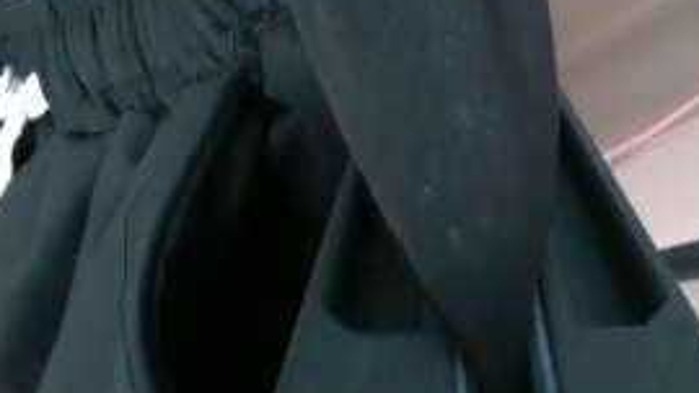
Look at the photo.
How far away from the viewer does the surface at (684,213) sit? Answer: That's 72.7 centimetres.
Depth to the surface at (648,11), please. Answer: Approximately 70.7 centimetres.
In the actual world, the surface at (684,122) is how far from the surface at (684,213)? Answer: Roughly 10.2 centimetres in a straight line.
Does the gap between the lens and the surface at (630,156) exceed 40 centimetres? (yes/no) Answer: yes
